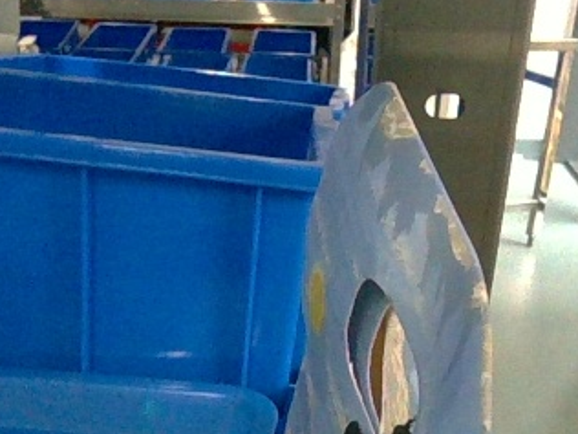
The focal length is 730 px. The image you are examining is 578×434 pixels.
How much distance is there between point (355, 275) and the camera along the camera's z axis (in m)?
0.111

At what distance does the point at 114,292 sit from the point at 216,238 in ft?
0.230

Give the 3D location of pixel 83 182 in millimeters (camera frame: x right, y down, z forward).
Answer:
(-114, -18, 415)

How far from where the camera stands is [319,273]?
13.8cm

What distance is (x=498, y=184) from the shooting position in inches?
9.81

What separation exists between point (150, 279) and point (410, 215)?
1.159ft

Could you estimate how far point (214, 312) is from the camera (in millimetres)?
436

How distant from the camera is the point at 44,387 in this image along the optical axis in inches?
17.22

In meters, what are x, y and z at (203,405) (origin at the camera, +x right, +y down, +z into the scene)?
(-0.050, 0.111, 0.427)

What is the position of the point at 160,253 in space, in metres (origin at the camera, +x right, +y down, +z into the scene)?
(-0.074, 0.022, 0.428)

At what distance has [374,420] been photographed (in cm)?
9.7

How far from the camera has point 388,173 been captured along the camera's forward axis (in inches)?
4.20

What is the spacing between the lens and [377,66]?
23.7 centimetres

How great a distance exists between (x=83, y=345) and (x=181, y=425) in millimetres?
77

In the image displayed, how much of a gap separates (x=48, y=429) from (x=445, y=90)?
322 mm

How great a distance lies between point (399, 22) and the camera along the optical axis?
0.233 metres
